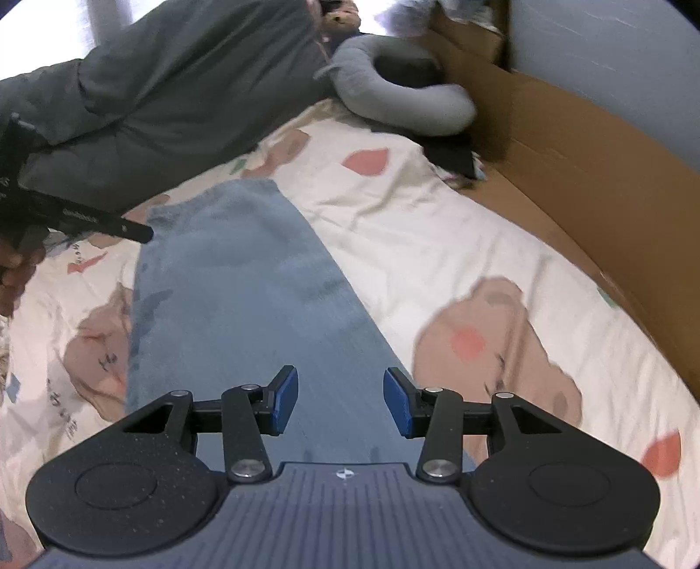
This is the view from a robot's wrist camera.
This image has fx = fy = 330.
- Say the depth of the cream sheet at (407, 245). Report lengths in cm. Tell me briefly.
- Depth: 40.6 cm.
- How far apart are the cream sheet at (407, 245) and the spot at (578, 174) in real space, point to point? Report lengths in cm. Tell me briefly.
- I get 29.6 cm.
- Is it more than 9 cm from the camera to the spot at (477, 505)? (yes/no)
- No
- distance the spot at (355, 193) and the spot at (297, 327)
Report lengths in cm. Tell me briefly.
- Somewhere around 24.4 cm.
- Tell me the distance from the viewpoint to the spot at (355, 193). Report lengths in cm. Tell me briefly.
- The camera is 46.3 cm from the spot at (355, 193).
